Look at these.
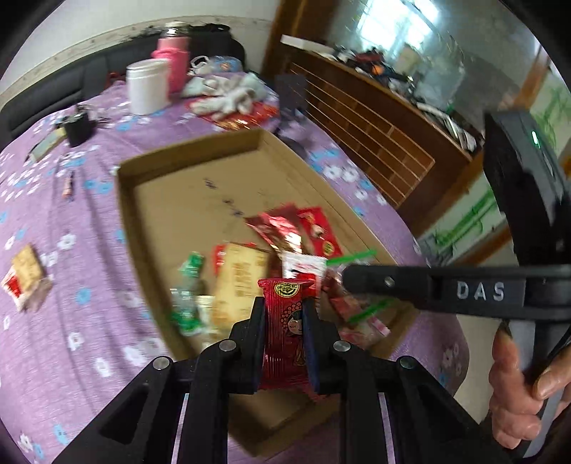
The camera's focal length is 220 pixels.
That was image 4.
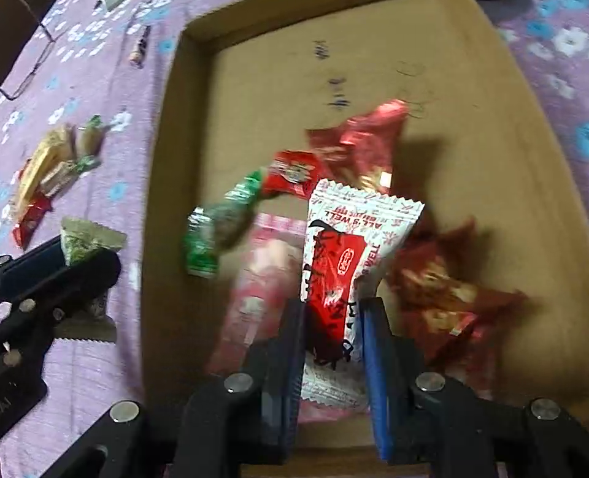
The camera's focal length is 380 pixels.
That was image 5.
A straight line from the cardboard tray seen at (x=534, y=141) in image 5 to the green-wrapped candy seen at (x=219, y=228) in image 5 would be 6.7 inches long.
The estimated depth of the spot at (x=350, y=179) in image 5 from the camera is 6.8 inches.
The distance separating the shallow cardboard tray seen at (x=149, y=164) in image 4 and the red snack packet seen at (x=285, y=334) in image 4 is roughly 9.4 inches.
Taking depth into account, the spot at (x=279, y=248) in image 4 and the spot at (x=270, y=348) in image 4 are 3.9 inches apart.
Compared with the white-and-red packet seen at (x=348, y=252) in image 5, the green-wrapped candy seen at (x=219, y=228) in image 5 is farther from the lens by 3.6 inches.
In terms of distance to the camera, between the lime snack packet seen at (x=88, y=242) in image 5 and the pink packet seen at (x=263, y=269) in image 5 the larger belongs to the pink packet.
